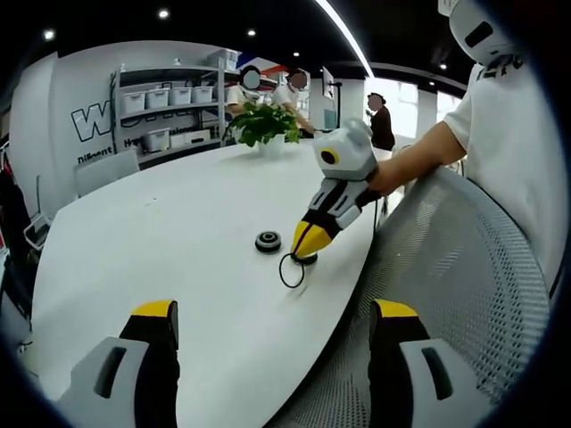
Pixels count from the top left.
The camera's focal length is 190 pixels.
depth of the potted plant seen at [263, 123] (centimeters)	84.5
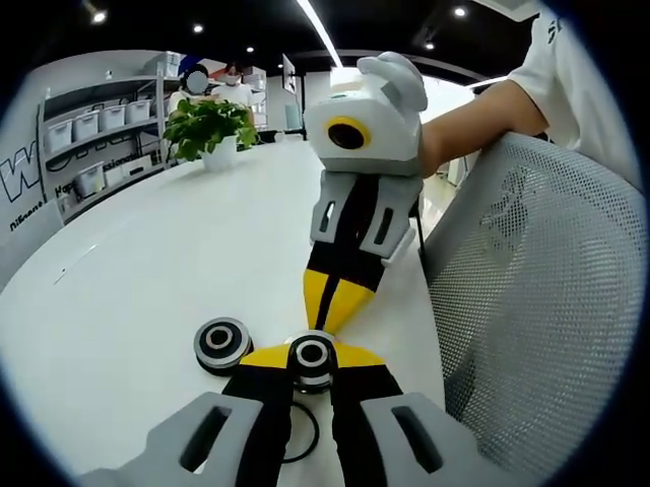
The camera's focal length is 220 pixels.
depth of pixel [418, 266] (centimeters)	22.5
